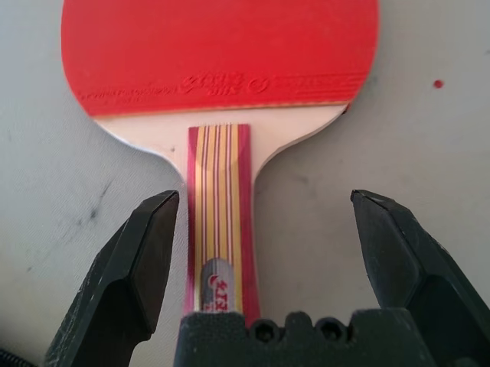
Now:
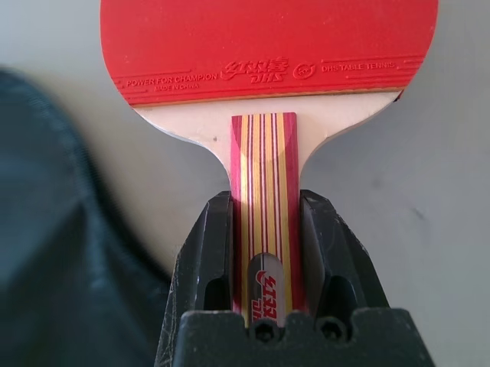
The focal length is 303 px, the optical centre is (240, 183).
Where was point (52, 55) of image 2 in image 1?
out of view
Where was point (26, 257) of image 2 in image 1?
out of view
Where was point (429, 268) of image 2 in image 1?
[334, 231]
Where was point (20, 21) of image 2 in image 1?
out of view
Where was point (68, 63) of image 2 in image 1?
out of view
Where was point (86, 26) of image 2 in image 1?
out of view
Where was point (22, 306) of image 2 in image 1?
out of view
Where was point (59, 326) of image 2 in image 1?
out of view
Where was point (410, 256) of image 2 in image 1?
[311, 226]
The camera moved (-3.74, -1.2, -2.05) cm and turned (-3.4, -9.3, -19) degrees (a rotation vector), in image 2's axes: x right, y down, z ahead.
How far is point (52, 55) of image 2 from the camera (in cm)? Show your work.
Match in image 1: out of view, so can't triangulate
Estimated depth: about 21.0 cm
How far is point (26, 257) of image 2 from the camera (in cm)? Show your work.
Match in image 1: out of view, so can't triangulate
Estimated depth: about 16.7 cm
